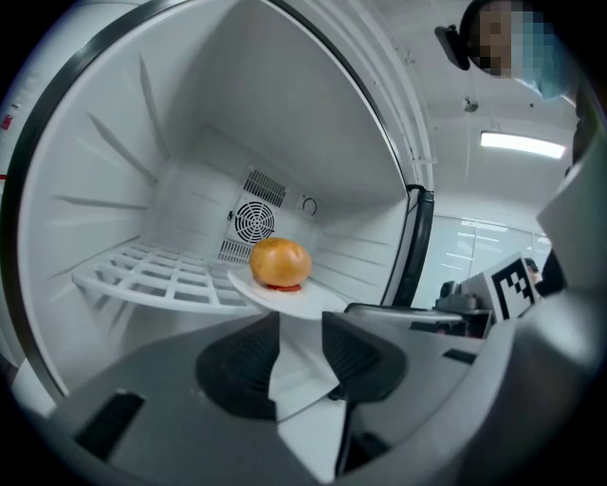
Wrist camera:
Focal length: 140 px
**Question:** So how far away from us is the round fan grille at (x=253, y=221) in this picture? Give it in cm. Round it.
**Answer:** 27 centimetres.

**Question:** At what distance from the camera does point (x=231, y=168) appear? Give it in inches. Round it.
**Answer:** 9 inches.

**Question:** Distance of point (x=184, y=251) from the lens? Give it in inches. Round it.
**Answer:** 8 inches.

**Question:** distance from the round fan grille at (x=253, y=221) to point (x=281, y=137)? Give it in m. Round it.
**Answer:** 0.16 metres.

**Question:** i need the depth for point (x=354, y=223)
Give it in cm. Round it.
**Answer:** 31 centimetres.

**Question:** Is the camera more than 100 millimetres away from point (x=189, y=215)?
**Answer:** Yes.

